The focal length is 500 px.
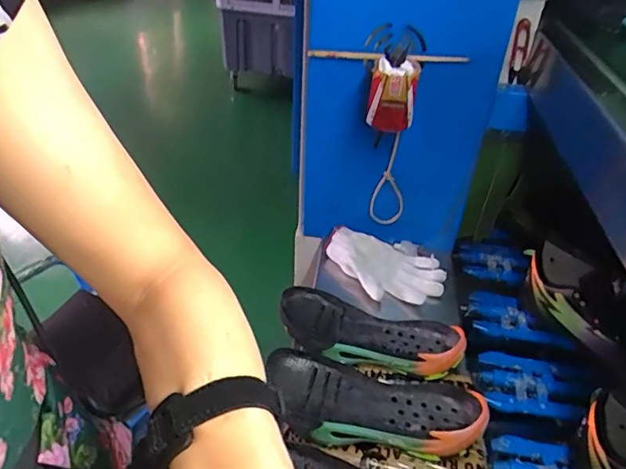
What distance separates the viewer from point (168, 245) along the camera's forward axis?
1.064 ft

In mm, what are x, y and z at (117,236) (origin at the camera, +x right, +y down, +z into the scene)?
(-111, 1, 287)

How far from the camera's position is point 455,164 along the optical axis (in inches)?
39.03

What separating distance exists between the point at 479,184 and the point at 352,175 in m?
0.27

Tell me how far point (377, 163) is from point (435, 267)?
200 mm

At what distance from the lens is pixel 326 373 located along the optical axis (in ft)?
2.18

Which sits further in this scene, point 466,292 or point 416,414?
point 466,292

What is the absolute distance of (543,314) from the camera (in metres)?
0.79

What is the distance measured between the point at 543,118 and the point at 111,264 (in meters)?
0.59

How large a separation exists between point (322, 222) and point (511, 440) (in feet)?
1.53

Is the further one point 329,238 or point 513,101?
point 329,238

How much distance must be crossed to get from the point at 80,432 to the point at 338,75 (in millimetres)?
590

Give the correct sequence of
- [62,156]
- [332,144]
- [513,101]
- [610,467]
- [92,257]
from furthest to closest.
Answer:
[332,144]
[513,101]
[610,467]
[92,257]
[62,156]

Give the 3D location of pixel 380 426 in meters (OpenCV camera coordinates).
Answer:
(0.081, 0.229, 0.599)

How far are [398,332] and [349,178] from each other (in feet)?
0.95

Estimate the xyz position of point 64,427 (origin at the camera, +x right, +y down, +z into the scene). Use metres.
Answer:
(-0.170, 0.132, 0.348)

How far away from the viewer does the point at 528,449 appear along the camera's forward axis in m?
0.65

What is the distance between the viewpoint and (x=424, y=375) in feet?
2.19

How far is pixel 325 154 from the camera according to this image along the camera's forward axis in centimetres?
86.3

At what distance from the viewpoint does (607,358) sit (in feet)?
2.34

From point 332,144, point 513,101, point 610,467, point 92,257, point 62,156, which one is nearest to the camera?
point 62,156

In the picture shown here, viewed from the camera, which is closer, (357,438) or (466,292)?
(357,438)

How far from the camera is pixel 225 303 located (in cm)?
32.5
